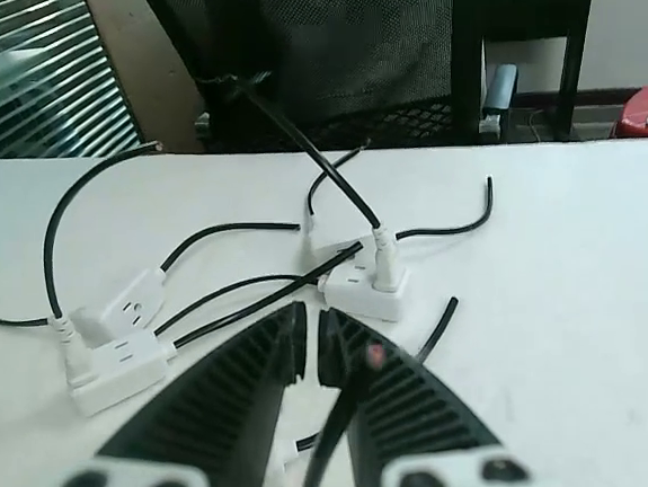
From where the picture was taken, the spot at pixel (28, 292) is about 36.3 centimeters away.
The estimated depth of the spot at pixel (281, 206) from the camera is 40.5 centimeters.
In the real scene, the spot at pixel (122, 312) and the spot at pixel (347, 209) are separated by 17.5 centimeters, point to point.
The depth of the spot at pixel (530, 206) exceeds that of the spot at pixel (122, 312) by 6.0 centimeters.
The range offset of the spot at pixel (535, 77) beyond the spot at pixel (21, 285) is 112.3 centimeters.
From the viewpoint of this photo, the spot at pixel (347, 209) is 38.9 centimeters away.
The real-world distance between the spot at pixel (28, 292) and the spot at pixel (535, 77) is approximately 150.1 centimeters.
